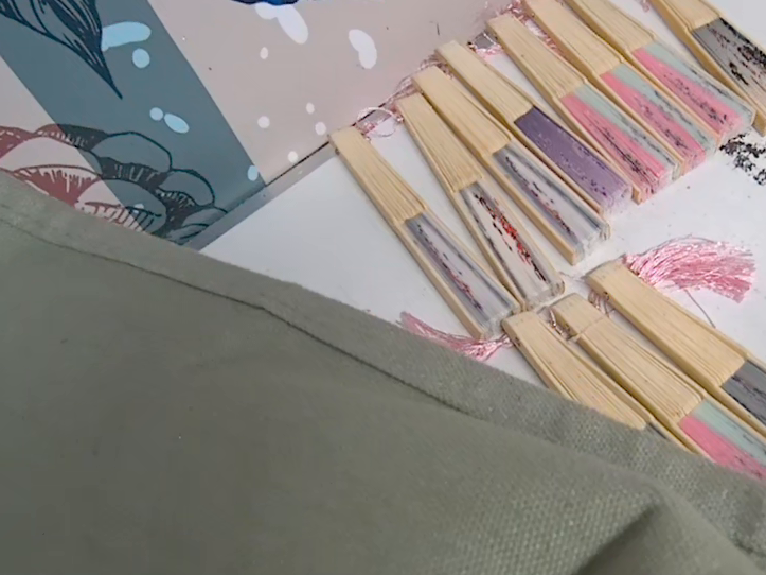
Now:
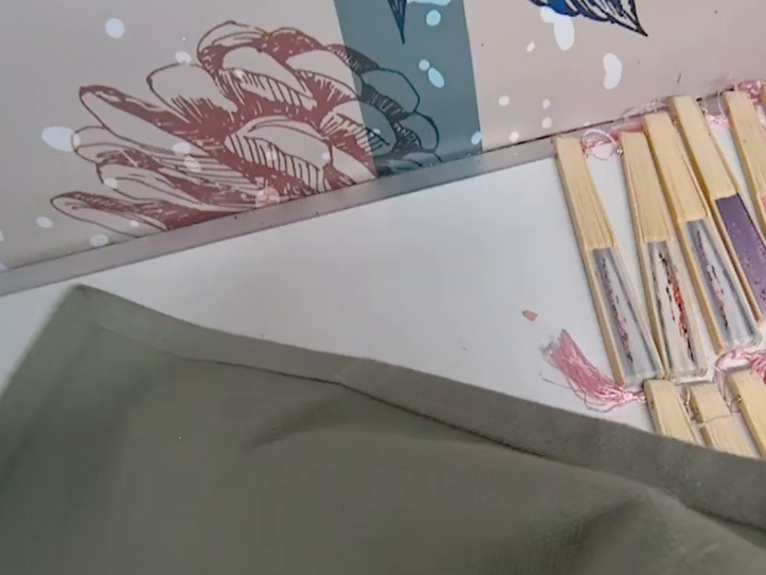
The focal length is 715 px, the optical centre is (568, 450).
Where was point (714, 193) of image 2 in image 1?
[510, 116]
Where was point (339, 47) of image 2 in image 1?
[51, 127]
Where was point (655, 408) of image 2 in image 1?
[523, 344]
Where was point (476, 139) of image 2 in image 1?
[253, 175]
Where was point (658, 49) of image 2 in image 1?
[401, 6]
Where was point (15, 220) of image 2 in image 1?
out of view
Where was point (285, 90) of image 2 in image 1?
hidden
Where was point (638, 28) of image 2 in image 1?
out of view
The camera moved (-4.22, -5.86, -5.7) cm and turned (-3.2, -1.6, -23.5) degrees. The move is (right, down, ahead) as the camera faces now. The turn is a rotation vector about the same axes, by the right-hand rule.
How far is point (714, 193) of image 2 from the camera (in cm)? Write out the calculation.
Match in image 1: (510, 116)
Lens distortion: small, but non-square pixels can throw off triangulation
Depth by eye ≈ 54.4 cm
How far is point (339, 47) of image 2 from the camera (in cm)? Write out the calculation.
Match in image 1: (51, 127)
Lens distortion: small, but non-square pixels can throw off triangulation
Depth by eye ≈ 47.6 cm
